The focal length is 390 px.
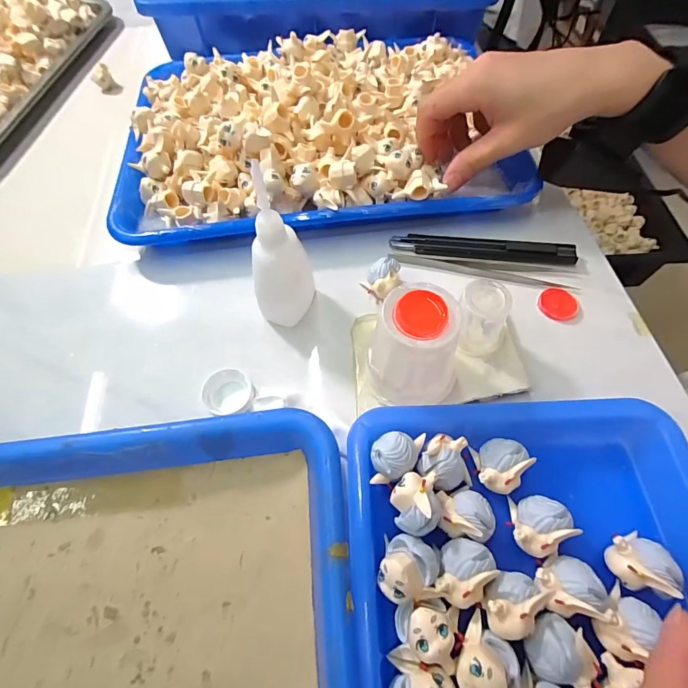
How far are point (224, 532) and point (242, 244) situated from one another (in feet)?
0.69

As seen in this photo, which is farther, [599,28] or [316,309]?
[599,28]

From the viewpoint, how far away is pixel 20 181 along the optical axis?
1.215ft

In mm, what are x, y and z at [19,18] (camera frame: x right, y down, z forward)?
(-345, -346, 414)

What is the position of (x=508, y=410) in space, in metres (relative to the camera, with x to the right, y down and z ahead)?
(0.090, 0.037, 0.213)

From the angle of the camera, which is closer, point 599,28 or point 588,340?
point 588,340

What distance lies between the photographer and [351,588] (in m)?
0.17

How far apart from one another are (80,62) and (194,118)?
0.24 m

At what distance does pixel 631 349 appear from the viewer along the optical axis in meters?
0.26

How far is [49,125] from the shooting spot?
40.2 cm

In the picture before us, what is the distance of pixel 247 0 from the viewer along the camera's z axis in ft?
1.27

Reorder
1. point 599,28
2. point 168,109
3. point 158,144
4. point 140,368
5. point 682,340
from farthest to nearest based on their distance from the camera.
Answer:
point 599,28
point 682,340
point 168,109
point 158,144
point 140,368

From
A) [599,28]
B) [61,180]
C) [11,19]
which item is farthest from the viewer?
[599,28]

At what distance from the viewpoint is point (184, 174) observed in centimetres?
31.3

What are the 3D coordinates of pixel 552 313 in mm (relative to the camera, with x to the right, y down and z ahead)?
(143, -21, 268)

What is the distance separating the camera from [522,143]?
26.3 centimetres

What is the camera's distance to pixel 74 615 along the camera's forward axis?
7.46 inches

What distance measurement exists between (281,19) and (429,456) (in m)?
0.47

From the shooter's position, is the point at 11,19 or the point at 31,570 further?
the point at 11,19

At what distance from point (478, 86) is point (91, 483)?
33.8 cm

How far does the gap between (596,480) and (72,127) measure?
55.3cm

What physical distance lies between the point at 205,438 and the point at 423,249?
0.20m

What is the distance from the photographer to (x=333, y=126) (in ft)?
0.96
